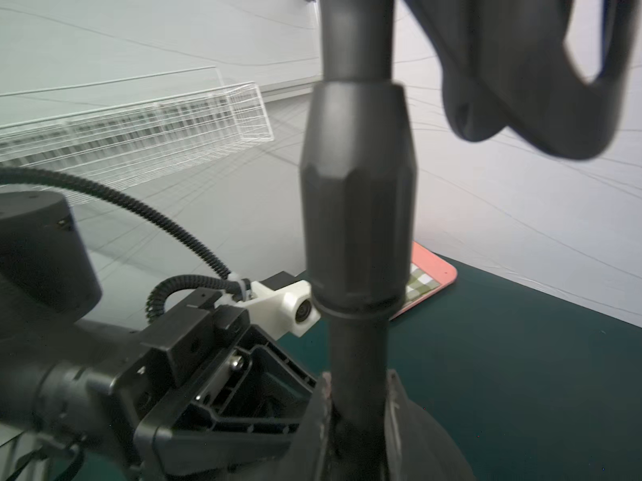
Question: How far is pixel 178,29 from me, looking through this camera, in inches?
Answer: 19.4 inches.

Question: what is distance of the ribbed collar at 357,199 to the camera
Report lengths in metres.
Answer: 0.053 metres.

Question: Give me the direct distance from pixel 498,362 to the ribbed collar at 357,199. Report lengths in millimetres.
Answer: 462 millimetres.

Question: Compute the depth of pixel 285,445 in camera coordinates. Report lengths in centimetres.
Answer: 12.3 centimetres.

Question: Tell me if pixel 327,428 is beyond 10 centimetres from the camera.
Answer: No.

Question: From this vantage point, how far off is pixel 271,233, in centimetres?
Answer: 69.2 centimetres.

